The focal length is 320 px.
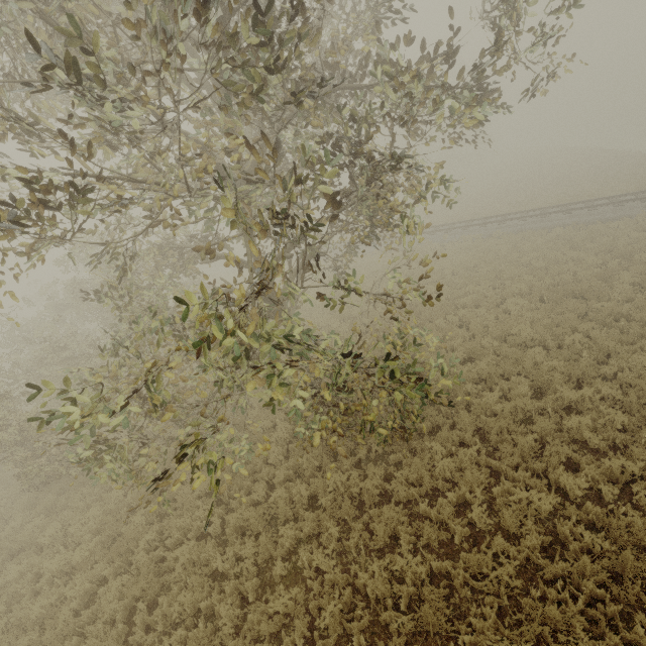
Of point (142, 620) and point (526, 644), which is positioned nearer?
point (526, 644)

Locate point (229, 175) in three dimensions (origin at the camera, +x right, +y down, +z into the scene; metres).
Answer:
(-0.96, -1.52, 3.31)

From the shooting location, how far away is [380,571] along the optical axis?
6547 mm

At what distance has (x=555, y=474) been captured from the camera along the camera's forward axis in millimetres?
6969

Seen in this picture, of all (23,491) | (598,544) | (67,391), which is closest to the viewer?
(67,391)

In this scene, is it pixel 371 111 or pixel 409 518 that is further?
pixel 409 518

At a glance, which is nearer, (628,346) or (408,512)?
(408,512)

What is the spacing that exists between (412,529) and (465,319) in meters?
9.43

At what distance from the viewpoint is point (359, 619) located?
605cm

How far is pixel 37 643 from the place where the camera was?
23.5 feet

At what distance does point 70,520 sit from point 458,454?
11672mm

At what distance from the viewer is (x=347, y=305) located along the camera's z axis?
18438 mm

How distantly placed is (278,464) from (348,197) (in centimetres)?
780

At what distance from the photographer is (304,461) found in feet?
29.4

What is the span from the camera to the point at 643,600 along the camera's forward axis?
521 centimetres

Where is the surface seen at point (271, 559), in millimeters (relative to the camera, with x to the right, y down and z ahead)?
(-1203, 5479, 7477)

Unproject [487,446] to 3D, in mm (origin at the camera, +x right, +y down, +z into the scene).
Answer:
(4297, 3239, 8461)

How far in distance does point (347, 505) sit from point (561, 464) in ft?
15.8

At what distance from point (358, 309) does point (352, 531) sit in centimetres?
1135

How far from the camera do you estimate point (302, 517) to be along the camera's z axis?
8141mm

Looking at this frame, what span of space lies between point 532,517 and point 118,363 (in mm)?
9265

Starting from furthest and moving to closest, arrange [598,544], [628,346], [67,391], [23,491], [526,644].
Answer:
[23,491] > [628,346] > [598,544] > [526,644] > [67,391]
